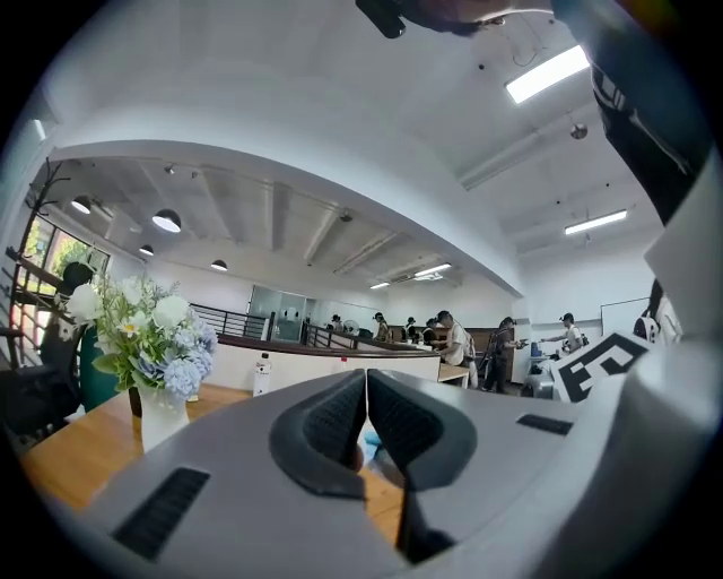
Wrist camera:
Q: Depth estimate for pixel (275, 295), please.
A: 228.5 in
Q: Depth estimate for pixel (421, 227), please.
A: 58.6 in
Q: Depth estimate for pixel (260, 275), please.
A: 208.8 in
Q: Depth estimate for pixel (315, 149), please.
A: 42.3 in
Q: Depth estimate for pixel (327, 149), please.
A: 44.2 in
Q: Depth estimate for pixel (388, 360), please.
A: 40.8 in
